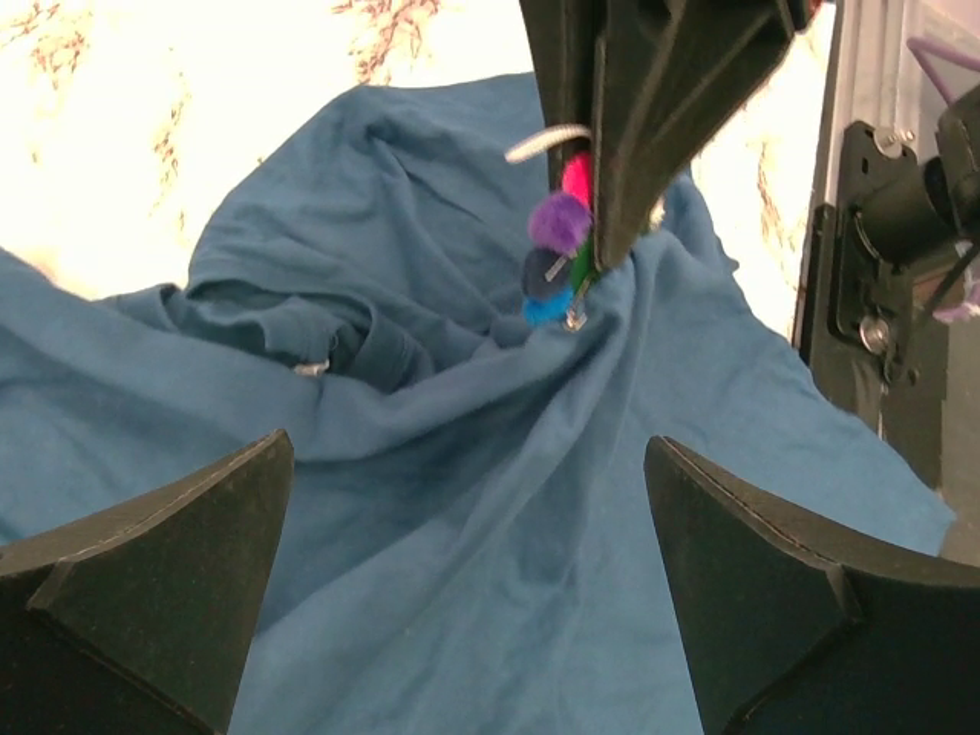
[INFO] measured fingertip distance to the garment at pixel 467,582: 168 millimetres.
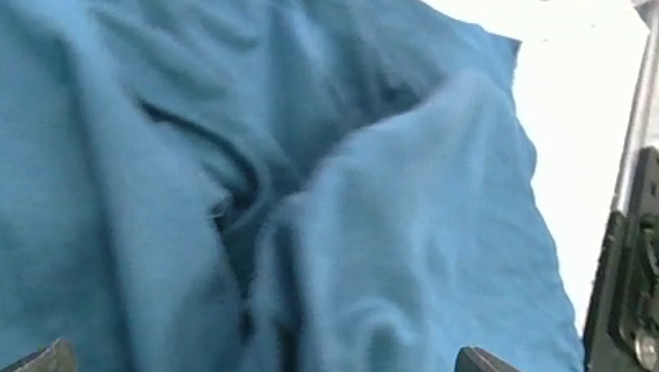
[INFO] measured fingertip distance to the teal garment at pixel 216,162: 116 millimetres.
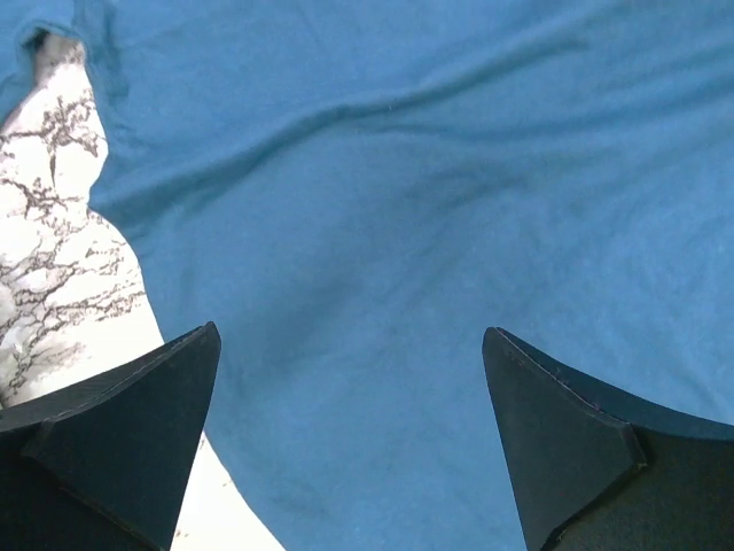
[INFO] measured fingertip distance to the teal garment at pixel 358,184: 103 millimetres.
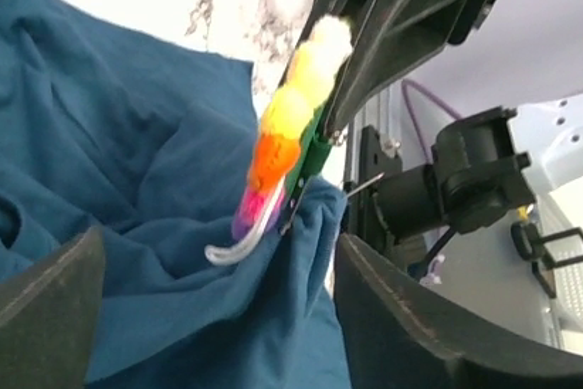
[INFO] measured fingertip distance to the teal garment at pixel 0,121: 178 millimetres.
